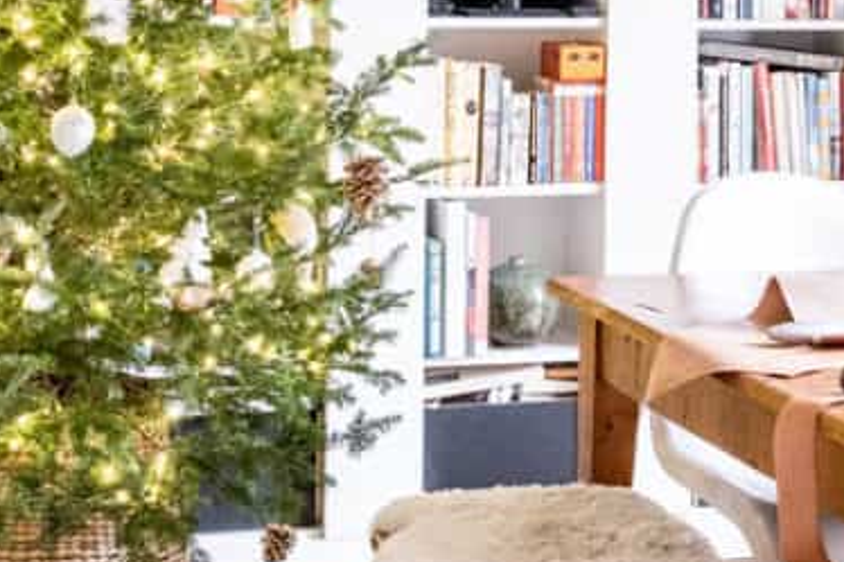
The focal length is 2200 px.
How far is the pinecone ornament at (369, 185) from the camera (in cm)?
365.6
